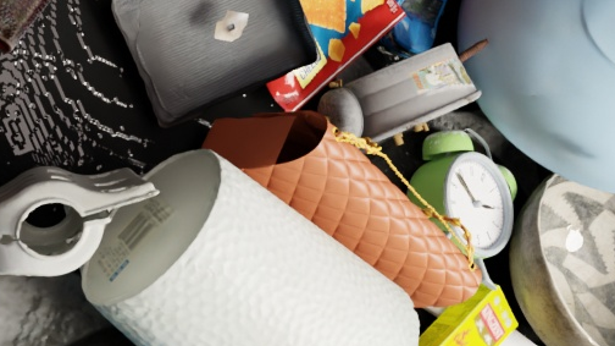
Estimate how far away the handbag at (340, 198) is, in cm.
71.8
